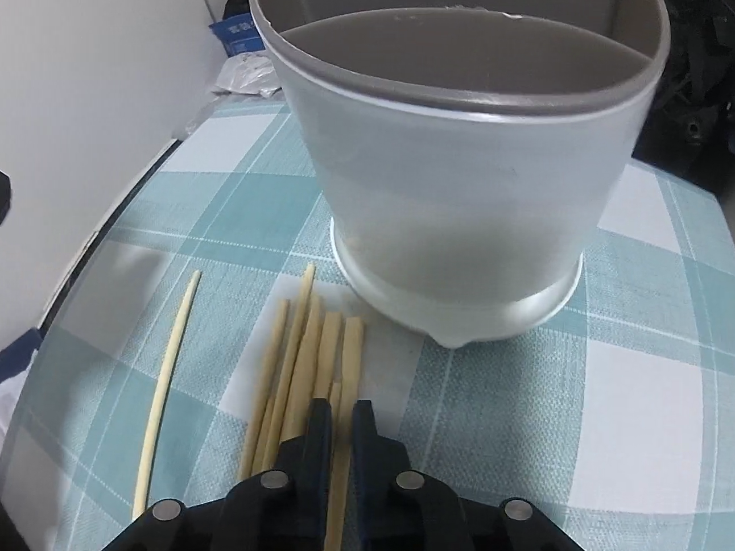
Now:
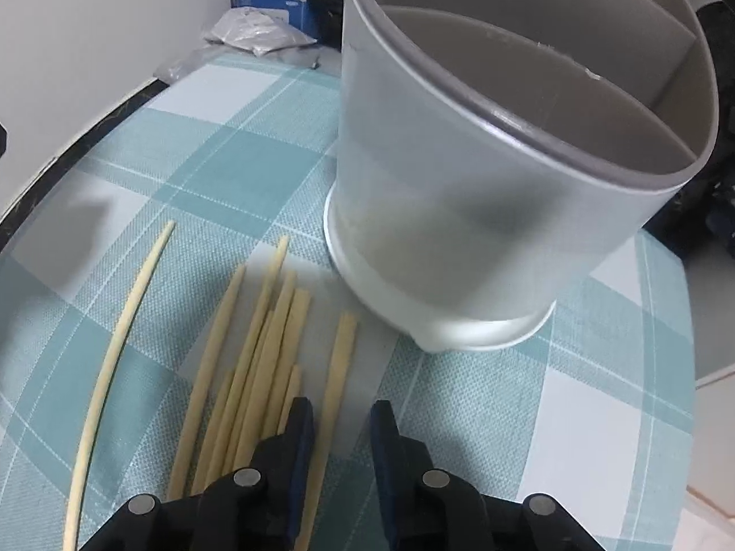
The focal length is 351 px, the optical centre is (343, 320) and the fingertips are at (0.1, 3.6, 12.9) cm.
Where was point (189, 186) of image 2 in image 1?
[209, 236]
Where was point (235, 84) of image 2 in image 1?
[236, 131]
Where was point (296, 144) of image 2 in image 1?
[301, 175]
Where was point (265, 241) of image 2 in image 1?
[284, 272]
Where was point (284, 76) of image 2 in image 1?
[280, 113]
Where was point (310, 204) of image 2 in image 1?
[322, 228]
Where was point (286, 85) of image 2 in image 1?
[283, 121]
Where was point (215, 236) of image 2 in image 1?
[238, 277]
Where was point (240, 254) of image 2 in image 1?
[263, 289]
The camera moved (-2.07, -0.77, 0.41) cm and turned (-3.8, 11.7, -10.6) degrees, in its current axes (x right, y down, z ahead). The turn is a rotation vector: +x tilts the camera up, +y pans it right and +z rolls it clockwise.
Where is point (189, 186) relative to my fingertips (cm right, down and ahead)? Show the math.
Match in image 1: (209, 236)
Lens distortion: too large to triangulate
Depth ≈ 15.4 cm
Right of the camera ≈ -7.7 cm
Down from the camera ≈ -6.7 cm
From the fingertips = (right, down, depth) − fingertips = (-7.7, -6.7, 15.4) − (0.1, 3.6, 12.9) = (-7.8, -10.3, 2.5) cm
Is that point where the fingertips would close? no
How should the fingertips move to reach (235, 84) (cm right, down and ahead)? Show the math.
Match in image 1: (236, 131)
Lens distortion: too large to triangulate
Depth ≈ 19.5 cm
Right of the camera ≈ -7.5 cm
Down from the camera ≈ -16.4 cm
From the fingertips = (right, down, depth) − fingertips = (-7.5, -16.4, 19.5) − (0.1, 3.6, 12.9) = (-7.6, -20.0, 6.6) cm
Is that point where the fingertips would close? no
